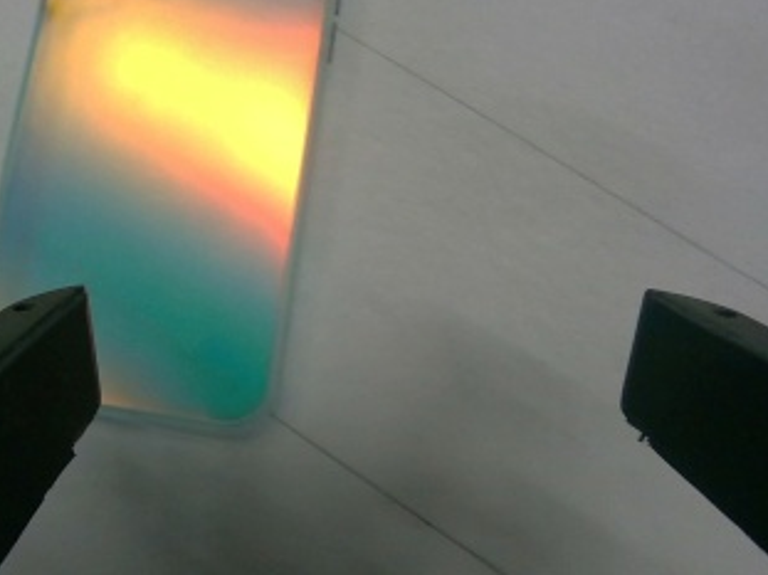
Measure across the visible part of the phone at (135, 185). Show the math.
Actual size: about 7.9 cm
Edges: (6, 164), (299, 213)
Size in pixels = sqrt((299 - 6)^2 + (213 - 164)^2) = 297 px
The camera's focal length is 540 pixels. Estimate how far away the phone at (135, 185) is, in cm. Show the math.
Depth = focal length * actual size / size in pixels = 540 * 7.9 / 297 = 14.4 cm
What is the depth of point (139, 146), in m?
0.14
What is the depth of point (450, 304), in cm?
13.4
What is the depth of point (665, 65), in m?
0.14
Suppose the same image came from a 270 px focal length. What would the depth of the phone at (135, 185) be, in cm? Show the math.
Depth = focal length * actual size / size in pixels = 270 * 7.9 / 297 = 7.2 cm
